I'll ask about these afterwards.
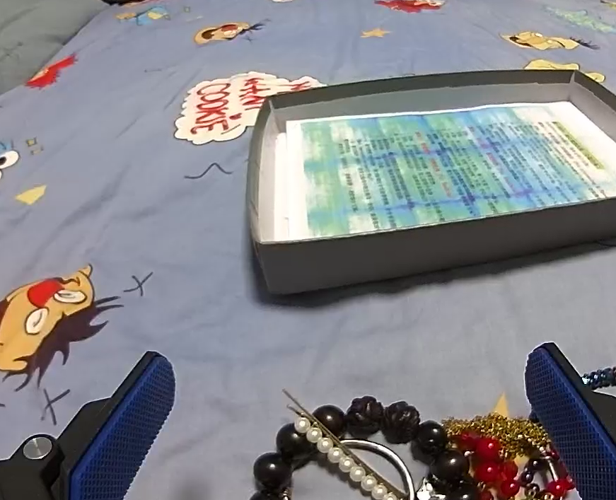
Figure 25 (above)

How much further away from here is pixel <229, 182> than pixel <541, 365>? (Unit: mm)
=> About 217 millimetres.
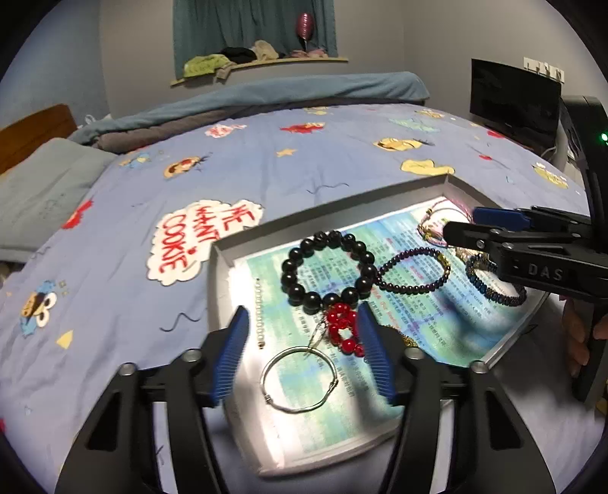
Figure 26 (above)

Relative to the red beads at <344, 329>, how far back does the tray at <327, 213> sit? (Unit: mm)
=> About 70 millimetres.
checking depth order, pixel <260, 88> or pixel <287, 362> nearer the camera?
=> Pixel <287, 362>.
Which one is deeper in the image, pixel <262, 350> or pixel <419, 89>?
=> Pixel <419, 89>.
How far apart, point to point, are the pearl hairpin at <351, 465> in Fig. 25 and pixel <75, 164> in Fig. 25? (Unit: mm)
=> About 348 millimetres.
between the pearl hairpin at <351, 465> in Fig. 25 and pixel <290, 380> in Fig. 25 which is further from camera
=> Pixel <290, 380> in Fig. 25.
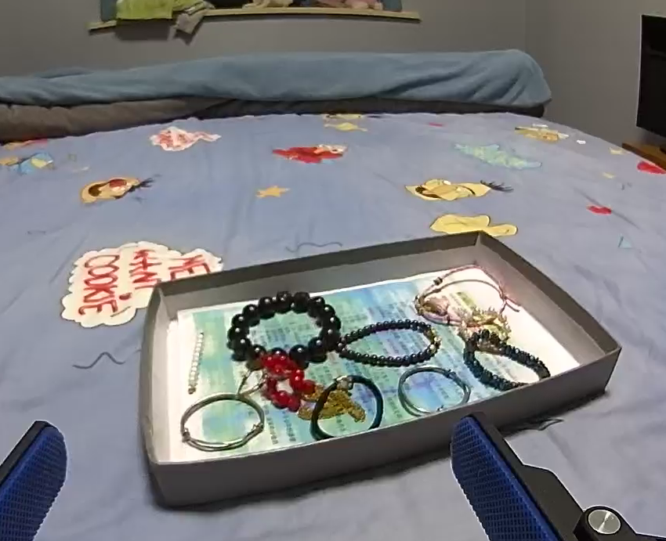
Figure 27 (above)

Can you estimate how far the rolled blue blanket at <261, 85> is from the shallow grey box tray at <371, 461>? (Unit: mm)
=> About 1090 millimetres.
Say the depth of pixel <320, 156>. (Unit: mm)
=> About 813 millimetres.
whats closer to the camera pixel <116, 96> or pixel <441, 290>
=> Pixel <441, 290>.
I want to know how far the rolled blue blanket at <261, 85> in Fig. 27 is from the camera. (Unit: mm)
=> About 1149 millimetres.
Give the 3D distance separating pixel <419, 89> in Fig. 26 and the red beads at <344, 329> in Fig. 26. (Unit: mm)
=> About 1278 millimetres.
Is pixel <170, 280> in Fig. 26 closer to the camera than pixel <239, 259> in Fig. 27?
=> Yes.
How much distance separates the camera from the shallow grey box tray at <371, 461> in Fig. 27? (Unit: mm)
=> About 238 millimetres.
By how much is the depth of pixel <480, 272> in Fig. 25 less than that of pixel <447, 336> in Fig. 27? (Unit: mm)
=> 134 millimetres.
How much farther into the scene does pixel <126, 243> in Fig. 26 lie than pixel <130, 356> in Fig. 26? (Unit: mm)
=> About 119 millimetres.
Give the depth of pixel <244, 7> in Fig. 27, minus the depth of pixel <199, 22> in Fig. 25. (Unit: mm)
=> 1373 millimetres.
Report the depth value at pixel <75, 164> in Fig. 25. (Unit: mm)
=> About 357 millimetres.
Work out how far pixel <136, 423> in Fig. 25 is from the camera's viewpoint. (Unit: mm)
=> About 90 millimetres.
